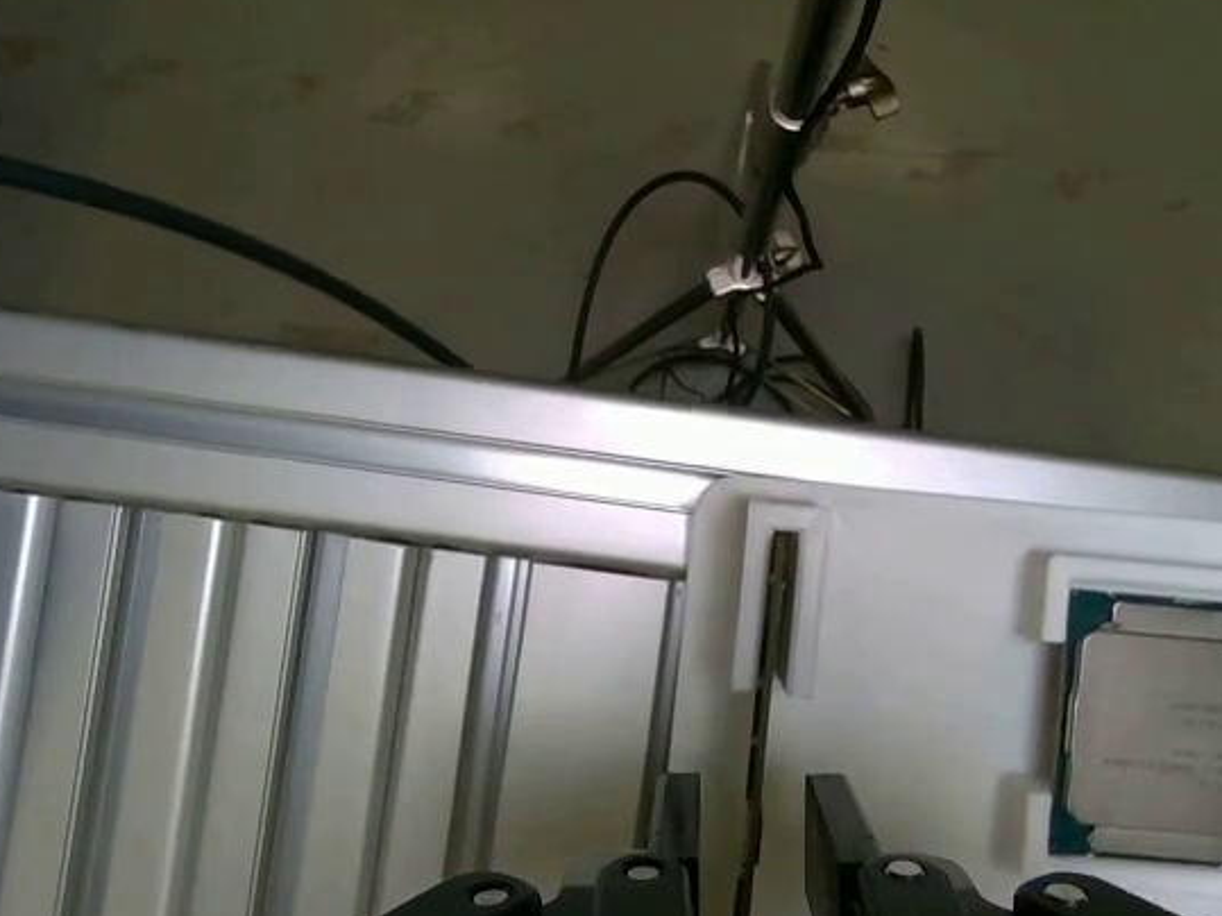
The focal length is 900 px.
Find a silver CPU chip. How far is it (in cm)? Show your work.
Pixel: (1177, 719)
Endpoints: (1166, 833), (1187, 637)
Size in pixels = sqrt((1187 - 1166)^2 + (833 - 637)^2) = 197 px
Real size: about 3.9 cm
Depth = focal length * real size / size in pixels = 900 * 3.9 / 197 = 17.8 cm
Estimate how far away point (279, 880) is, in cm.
19.0
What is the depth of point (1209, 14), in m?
1.11
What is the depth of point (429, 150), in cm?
107.2
